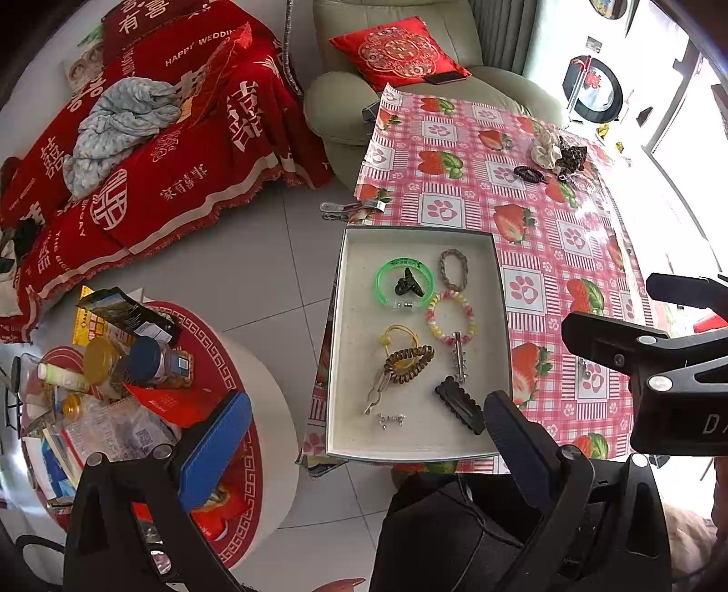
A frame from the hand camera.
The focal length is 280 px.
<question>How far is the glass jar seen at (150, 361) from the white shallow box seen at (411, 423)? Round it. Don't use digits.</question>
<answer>Forty-nine centimetres</answer>
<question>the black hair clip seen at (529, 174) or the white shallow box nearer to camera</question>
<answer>The white shallow box</answer>
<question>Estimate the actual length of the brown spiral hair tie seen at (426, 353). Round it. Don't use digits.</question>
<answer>Six centimetres</answer>
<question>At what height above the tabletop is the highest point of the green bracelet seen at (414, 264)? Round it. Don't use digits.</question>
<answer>Two centimetres</answer>
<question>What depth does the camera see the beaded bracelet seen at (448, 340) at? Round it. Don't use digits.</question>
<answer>Thirty-three centimetres</answer>
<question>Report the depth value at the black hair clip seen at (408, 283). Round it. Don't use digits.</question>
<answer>Thirty-five centimetres</answer>
